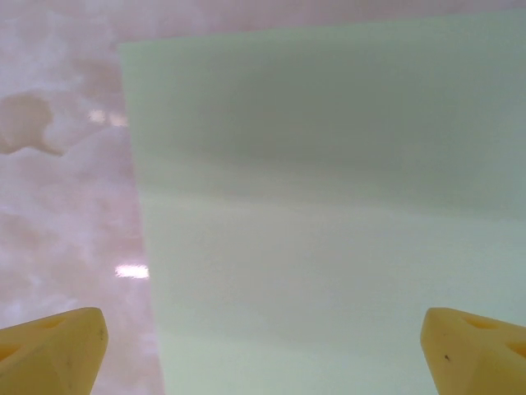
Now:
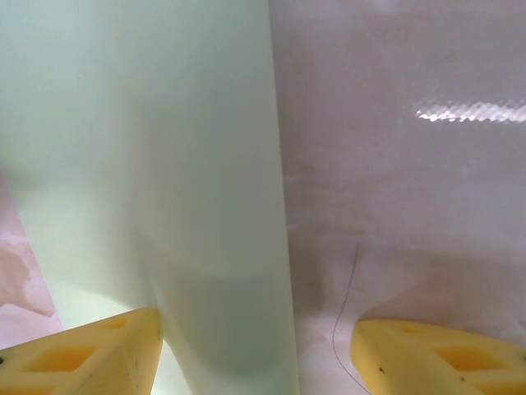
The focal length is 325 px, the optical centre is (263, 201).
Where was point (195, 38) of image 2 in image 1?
out of view
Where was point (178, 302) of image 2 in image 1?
[178, 128]
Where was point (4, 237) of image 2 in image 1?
[57, 83]
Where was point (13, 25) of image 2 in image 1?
out of view
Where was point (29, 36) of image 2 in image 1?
out of view
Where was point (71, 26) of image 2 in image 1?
out of view
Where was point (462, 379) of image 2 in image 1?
on the gripper
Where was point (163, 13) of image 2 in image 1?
out of view
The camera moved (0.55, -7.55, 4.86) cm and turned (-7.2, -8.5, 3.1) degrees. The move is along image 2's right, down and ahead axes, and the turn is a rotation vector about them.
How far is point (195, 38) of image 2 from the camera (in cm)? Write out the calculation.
Match in image 1: out of view, so can't triangulate
Depth ≈ 6.5 cm
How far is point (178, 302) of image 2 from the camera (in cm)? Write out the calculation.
Match in image 1: (178, 128)
Lens distortion: small
Corrected for the turn = (178, 128) rotated by (7.2, 8.5, -3.1) degrees = (221, 90)
Shift in y = 90 - 302 = -212 px
Pixels from centre = 90 - 201 = -111 px
Depth = (focal length · move down - pixels from centre · move ahead) / shift = (325 · (-7.55) - (-111) · 4.86) / (-212) = (-2453.75 - (-539.46)) / (-212) = -1914.29 / (-212) = 9.0 cm
